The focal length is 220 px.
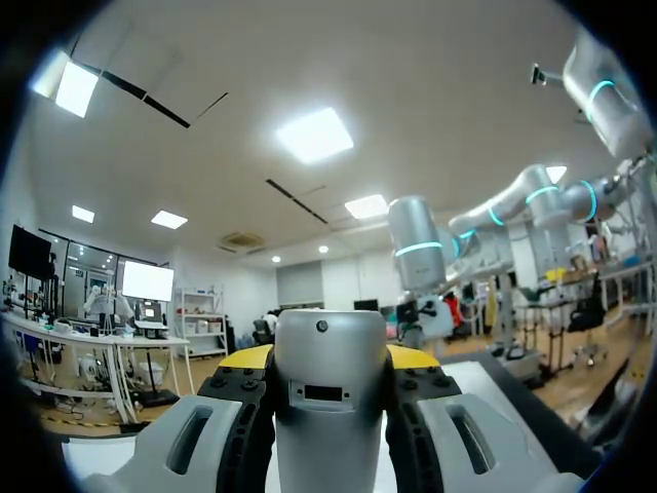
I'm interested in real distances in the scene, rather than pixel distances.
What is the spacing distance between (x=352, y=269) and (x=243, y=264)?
9.332ft

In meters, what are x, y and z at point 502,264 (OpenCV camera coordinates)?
(1.593, 0.099, 1.603)

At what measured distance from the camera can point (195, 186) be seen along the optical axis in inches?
93.49

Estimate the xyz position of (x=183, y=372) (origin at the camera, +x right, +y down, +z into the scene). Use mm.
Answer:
(-2396, 1886, 2470)

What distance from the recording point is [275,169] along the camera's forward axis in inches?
94.84

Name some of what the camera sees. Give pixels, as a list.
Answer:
- probe [331,395]

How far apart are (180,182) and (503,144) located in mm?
4198

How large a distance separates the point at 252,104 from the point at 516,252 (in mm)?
5800

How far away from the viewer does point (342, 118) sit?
1764 millimetres

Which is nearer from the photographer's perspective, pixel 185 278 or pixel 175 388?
pixel 175 388

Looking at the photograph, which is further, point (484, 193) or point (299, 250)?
point (299, 250)

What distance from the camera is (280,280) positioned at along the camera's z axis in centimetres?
570.5

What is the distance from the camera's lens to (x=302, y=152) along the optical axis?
207.1cm

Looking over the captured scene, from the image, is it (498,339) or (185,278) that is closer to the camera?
(498,339)

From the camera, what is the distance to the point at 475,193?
3144 mm

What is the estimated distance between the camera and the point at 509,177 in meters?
2.58

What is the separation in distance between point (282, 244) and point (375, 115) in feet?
12.34

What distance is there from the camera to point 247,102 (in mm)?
1402
